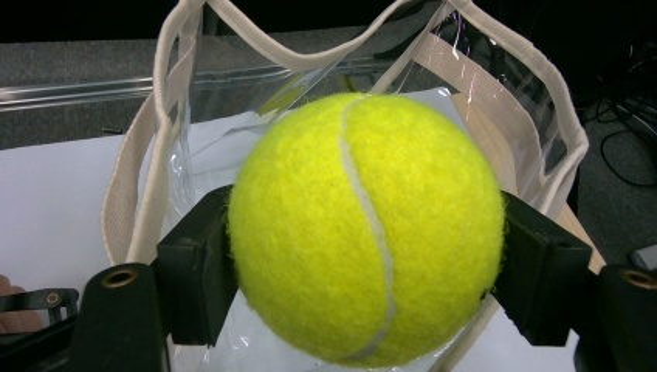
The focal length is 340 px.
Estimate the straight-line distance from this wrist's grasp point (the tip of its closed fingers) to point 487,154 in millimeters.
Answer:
370

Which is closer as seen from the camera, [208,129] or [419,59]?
[419,59]

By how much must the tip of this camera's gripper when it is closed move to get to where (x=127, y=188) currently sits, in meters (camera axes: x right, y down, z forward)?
(-0.102, -0.005, 0.043)

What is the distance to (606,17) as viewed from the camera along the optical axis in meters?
1.097

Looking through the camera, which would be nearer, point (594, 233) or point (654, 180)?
point (594, 233)

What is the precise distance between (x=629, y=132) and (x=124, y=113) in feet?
6.460

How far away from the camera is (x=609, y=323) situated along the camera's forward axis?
57 mm

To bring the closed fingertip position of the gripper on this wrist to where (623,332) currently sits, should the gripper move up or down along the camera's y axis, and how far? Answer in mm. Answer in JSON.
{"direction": "down", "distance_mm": 17}

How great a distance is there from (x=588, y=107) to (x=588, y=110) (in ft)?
0.043

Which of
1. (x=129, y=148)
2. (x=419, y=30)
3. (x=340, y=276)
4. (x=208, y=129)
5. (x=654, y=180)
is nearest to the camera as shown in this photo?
(x=340, y=276)

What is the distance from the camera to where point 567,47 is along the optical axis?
121.9cm

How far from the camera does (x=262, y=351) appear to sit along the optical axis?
0.907 feet

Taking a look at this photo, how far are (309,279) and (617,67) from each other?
5.676 ft

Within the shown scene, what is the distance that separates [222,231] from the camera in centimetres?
7.8

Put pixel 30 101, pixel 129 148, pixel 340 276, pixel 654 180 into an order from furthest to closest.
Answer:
pixel 654 180, pixel 30 101, pixel 129 148, pixel 340 276

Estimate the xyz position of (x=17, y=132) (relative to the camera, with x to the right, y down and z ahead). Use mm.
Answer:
(-993, -169, 1071)

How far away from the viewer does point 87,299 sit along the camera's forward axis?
0.191 feet

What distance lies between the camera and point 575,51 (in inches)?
48.10

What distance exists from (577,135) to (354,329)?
167mm

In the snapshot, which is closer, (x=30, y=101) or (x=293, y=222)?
(x=293, y=222)

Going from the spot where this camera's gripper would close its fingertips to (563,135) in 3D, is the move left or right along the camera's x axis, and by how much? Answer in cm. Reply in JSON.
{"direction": "right", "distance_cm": 12.0}

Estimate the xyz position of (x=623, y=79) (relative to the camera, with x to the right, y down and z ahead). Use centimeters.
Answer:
(120.3, -43.0, 136.1)

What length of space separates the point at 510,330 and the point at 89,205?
0.409m

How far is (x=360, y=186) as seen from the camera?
0.201ft

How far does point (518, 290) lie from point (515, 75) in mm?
227

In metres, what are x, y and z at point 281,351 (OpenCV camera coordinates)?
(-0.039, 0.138, 0.279)

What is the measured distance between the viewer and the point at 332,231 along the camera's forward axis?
6.1 cm
